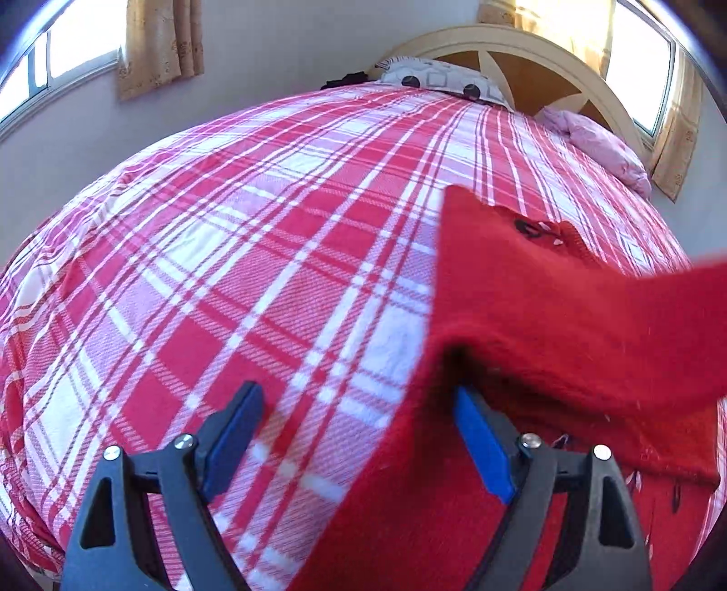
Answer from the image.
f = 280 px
Query: What's the spatial distance between the spot at pixel [378, 367] and the spot at pixel [438, 402]?
(1) 2.6 in (2) 1.2 in (3) 0.6 in
Result: 2
Query: the camera and the spot at pixel [182, 323] less than 3 in apart?
(1) Yes (2) No
Result: 2
Query: Depth estimate for the spot at pixel [438, 402], please.
(1) 7.9 in (2) 14.7 in (3) 4.2 in
Result: 3
